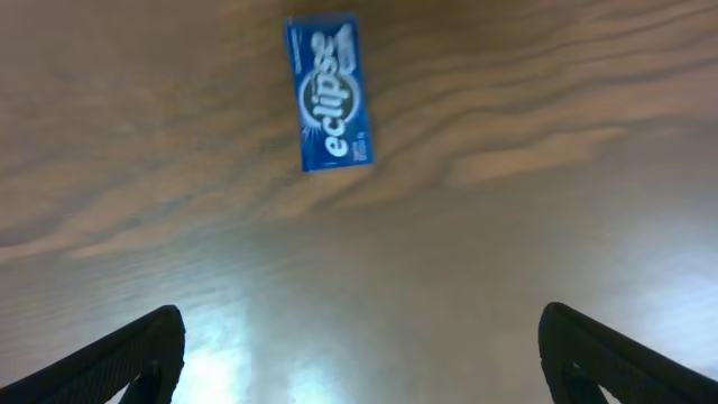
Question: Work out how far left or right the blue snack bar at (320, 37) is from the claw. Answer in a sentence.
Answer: The left/right displacement of the blue snack bar at (320, 37) relative to the tool tip is 0.018 m left.

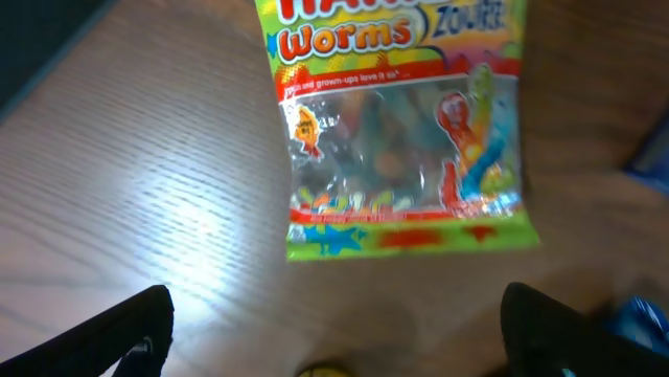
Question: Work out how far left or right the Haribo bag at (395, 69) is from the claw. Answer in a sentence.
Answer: The left/right displacement of the Haribo bag at (395, 69) relative to the tool tip is 0.031 m right.

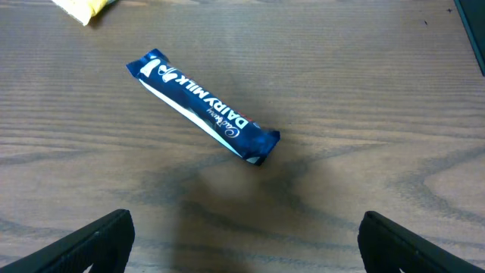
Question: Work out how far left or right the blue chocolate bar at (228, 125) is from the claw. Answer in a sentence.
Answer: The left/right displacement of the blue chocolate bar at (228, 125) relative to the tool tip is 0.012 m left.

